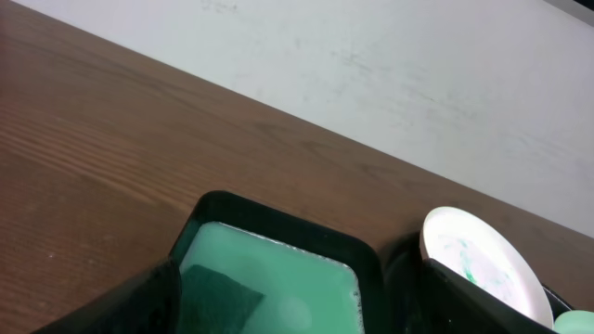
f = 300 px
1. In gripper-forward terms, how far away is the sponge at <218, 297> from the tips?
The forward distance from the fingertips along the gripper's pointing direction to the sponge at <218, 297> is 10.1cm.
2. With depth held fixed, what translation aligns the gripper with the sponge at <218, 297>?
The lateral and vertical move bringing the gripper in line with the sponge at <218, 297> is 6.4cm left and 12.9cm down.
3. does the tool need to go right to center on the white plate at <473, 260>
Answer yes or no.
Yes.
4. For this image, determine the depth of the white plate at <473, 260>.
The z-distance from the camera to the white plate at <473, 260> is 40.5cm.
